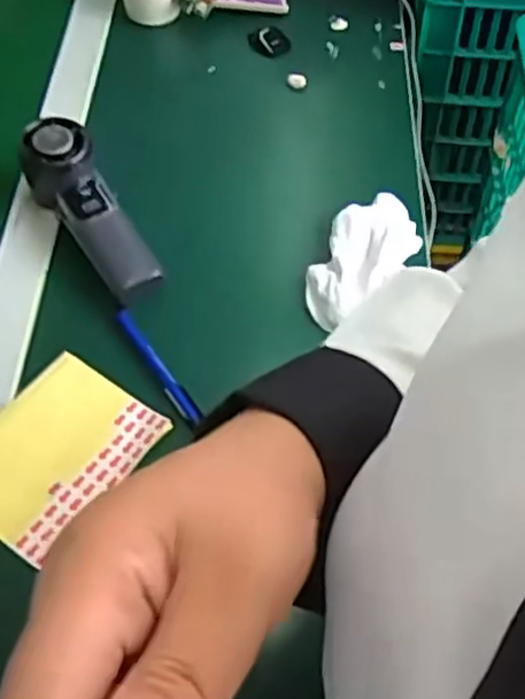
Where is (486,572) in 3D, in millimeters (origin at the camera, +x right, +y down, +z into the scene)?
(50, 49, 165)

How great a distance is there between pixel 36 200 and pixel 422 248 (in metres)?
0.316

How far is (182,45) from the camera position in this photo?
0.750 meters

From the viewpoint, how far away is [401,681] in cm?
18.1

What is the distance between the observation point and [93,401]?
21.04 inches

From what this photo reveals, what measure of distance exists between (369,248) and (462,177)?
0.415 m

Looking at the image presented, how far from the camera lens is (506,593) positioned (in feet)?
0.528

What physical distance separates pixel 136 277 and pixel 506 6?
468 mm

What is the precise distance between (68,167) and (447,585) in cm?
49.1

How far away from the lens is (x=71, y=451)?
0.517m

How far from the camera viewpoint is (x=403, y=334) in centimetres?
27.4

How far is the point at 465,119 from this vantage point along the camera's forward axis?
84.8 cm

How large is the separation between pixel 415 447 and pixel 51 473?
0.370 m

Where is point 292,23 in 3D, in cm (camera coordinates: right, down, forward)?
(3.2, -32.9, 74.3)

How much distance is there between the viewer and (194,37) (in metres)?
0.747

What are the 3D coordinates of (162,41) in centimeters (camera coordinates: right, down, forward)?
(-9.8, -31.0, 75.4)

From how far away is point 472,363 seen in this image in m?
0.185

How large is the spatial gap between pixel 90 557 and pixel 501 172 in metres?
0.696
